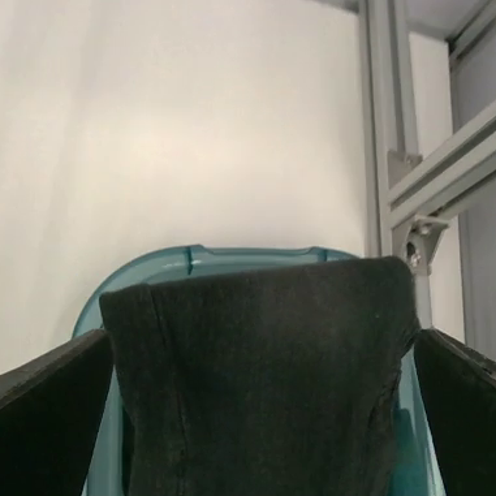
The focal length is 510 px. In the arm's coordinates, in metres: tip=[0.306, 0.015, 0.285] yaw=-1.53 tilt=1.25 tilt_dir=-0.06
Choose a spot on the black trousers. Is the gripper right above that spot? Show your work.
Black trousers: at (259, 376)
Going straight down, the gripper lands at: (187, 395)
Offset right in the picture ≈ 0.044 m
Offset up in the picture ≈ 0.013 m
Picture right, in the arm's axes = (cos(yaw), sin(yaw)) = (cos(-1.53), sin(-1.53)) = (0.041, -0.999)
Picture up, in the arm's axes = (-sin(yaw), cos(yaw)) = (0.999, 0.041)
Move = offset right × picture right + offset up × picture up = 0.044 × (0.041, -0.999) + 0.013 × (0.999, 0.041) = (0.015, -0.043) m
Target = tip + move = (0.306, 0.015) + (0.015, -0.043) = (0.321, -0.028) m
Length of the move = √(0.015² + (-0.043)²) = 0.046 m
Lined up (within 0.02 m)? 0.046 ≥ 0.02, so no
